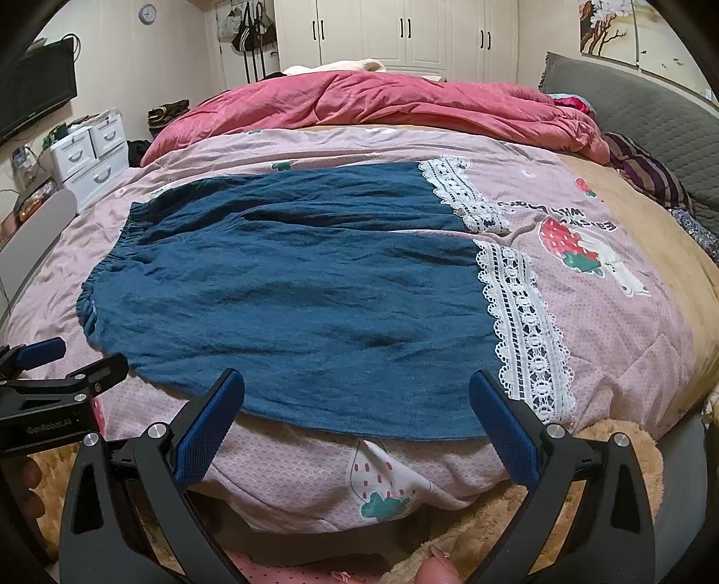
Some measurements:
I'd like the distance from the camera to the red quilt at (382, 107).
Answer:
27.6 inches
So how far is the point at (224, 338) from the red quilt at (382, 107)?
Answer:
32.2 inches
Could you estimate how far the point at (579, 238) is from the camera?
Answer:
10.8 inches
